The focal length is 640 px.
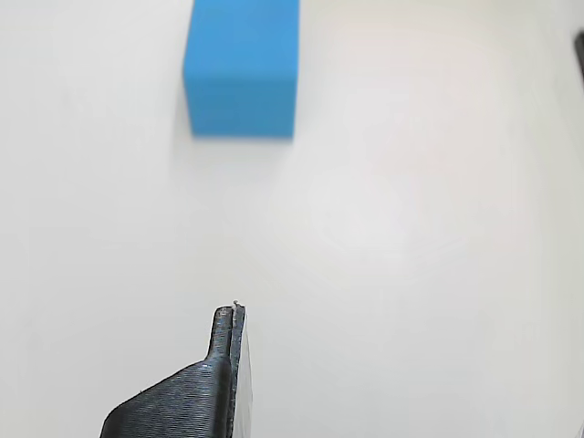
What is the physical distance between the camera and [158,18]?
1.061 feet

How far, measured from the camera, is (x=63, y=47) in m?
0.311

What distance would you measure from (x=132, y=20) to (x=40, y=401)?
209 mm

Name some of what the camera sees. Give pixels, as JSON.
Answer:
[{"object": "cube", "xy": [241, 68]}]

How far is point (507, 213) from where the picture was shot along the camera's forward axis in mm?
294

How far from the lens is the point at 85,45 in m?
0.313

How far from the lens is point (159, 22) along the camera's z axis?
322mm

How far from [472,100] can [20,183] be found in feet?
0.774

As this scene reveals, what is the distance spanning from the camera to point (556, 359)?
266mm

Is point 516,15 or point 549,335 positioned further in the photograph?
point 516,15

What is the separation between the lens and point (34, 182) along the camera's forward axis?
0.912 ft

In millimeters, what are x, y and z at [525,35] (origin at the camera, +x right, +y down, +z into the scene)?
(131, -113, 345)

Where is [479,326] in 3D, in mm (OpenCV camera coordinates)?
(76, 47, 270)

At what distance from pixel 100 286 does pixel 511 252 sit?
190 millimetres

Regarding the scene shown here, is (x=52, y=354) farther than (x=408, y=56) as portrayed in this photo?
No

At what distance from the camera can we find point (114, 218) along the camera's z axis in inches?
10.81

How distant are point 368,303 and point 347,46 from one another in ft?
0.459
